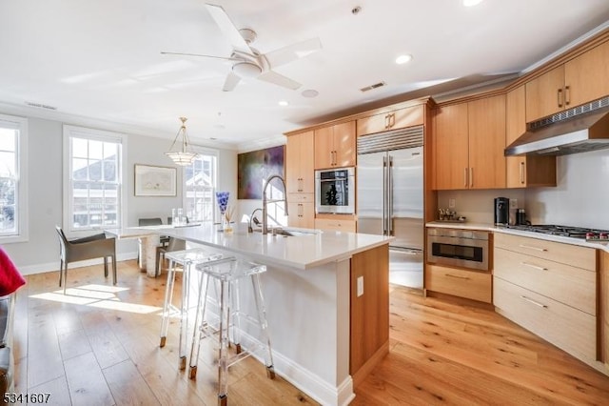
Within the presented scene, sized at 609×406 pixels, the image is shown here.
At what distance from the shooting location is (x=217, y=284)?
2391 mm

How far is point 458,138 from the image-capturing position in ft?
10.5

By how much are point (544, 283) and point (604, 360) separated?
59 cm

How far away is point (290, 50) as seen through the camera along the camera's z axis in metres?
1.86

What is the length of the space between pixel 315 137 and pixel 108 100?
311 centimetres

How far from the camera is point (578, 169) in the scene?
252 cm

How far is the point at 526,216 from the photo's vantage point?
119 inches

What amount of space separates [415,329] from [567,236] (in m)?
1.46

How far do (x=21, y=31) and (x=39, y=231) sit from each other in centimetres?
339

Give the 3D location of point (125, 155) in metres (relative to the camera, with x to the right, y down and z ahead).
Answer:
(-3.50, -0.92, 5.04)

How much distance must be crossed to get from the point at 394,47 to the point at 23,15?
304cm

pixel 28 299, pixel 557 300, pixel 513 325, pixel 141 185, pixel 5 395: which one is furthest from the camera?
pixel 141 185

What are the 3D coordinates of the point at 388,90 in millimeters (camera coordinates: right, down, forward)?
(1102, -1476, 3377)

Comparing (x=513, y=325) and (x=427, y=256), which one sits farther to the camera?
(x=427, y=256)

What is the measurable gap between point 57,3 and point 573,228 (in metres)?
4.69

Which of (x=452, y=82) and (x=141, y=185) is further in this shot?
(x=141, y=185)

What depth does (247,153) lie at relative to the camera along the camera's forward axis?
6676 mm

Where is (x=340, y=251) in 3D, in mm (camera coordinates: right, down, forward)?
(205, 276, 1479)

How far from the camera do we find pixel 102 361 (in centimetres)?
195

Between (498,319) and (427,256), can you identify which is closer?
(498,319)

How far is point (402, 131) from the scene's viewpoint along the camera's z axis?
335 cm

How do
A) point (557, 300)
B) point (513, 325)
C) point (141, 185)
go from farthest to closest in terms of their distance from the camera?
point (141, 185)
point (513, 325)
point (557, 300)

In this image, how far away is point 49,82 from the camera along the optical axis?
315 centimetres
